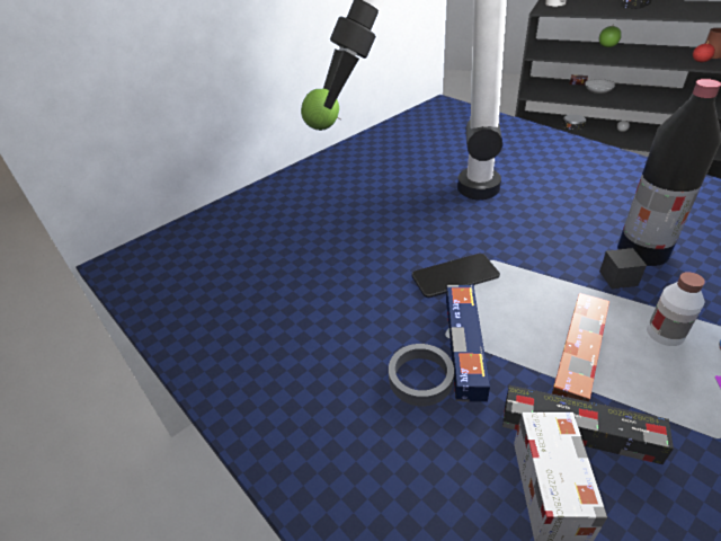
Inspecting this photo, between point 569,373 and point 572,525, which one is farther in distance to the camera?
point 569,373

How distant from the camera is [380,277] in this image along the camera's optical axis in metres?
0.910

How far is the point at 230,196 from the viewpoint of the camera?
1.165 m

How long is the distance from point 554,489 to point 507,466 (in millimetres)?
102

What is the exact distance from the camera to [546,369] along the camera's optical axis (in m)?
0.729

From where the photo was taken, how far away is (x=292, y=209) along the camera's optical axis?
1106 millimetres

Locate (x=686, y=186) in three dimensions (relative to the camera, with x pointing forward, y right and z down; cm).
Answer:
(77.5, 51.4, -13.2)

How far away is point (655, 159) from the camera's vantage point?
2.571 ft

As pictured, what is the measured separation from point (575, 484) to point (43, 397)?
5.302 feet

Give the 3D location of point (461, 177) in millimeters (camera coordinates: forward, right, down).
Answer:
(1090, 224, -206)

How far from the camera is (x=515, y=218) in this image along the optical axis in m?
1.021

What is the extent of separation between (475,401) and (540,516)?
0.188 meters

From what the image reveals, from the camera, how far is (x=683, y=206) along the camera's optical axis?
80.0 cm

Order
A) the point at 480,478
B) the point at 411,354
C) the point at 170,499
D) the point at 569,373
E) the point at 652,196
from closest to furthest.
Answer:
the point at 480,478, the point at 569,373, the point at 411,354, the point at 652,196, the point at 170,499

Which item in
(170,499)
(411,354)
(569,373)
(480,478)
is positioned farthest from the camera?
(170,499)

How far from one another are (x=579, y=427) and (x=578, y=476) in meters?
0.092

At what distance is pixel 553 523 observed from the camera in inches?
20.23

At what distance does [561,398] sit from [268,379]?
41.8cm

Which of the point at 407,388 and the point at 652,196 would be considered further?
the point at 652,196

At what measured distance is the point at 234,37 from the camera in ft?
3.326

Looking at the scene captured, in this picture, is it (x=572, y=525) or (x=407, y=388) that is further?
(x=407, y=388)

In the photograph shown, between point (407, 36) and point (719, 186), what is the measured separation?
33.03 inches

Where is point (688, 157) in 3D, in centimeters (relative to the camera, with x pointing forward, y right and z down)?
(74.4, 49.7, -17.1)
